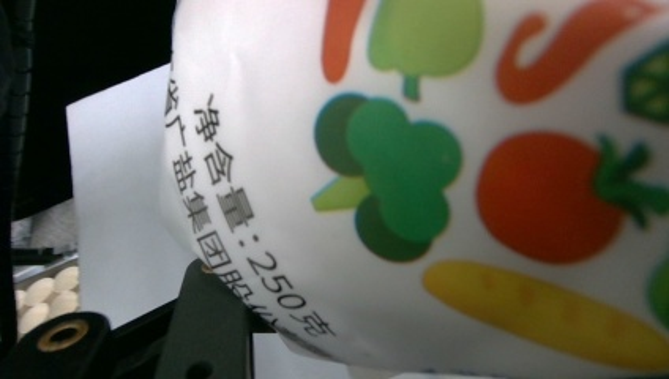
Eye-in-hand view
The depth of pixel column 139, row 202 is 20.6 centimetres.
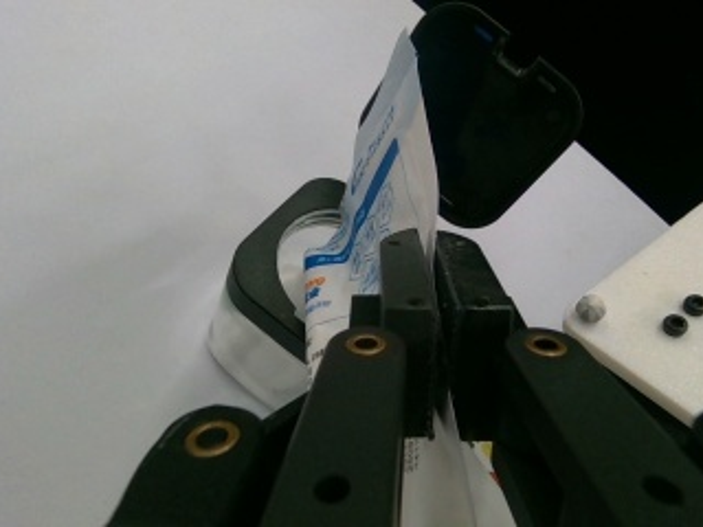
The depth of pixel column 466, row 139 is 18.9 centimetres.
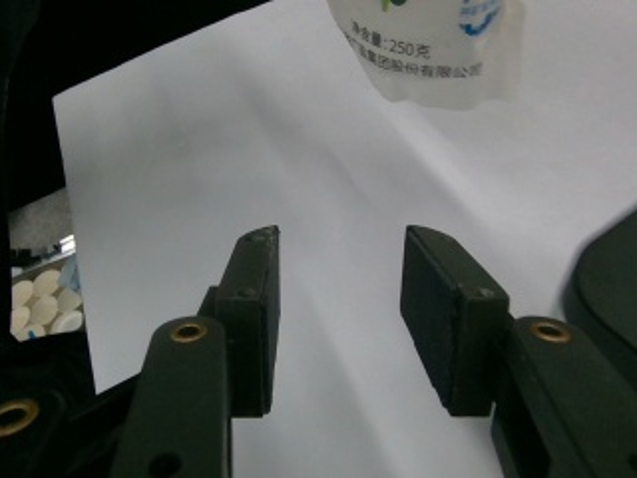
The depth of pixel column 620, row 82 is 24.9 centimetres.
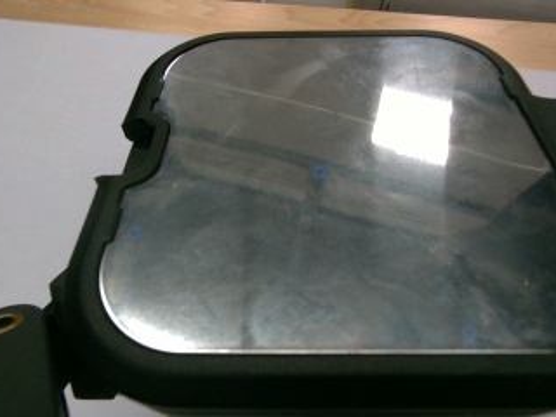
The depth of pixel column 37, row 207 is 19.5 centimetres.
